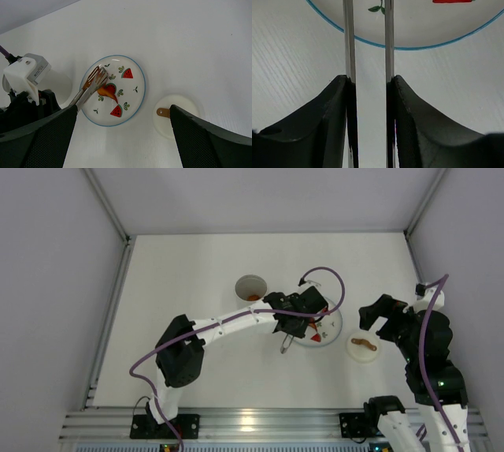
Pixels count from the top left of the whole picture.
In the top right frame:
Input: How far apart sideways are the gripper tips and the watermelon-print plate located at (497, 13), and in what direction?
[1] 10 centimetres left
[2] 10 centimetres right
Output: 2
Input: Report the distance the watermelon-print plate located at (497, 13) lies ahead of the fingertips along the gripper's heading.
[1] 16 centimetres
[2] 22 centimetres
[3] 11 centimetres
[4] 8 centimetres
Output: 4
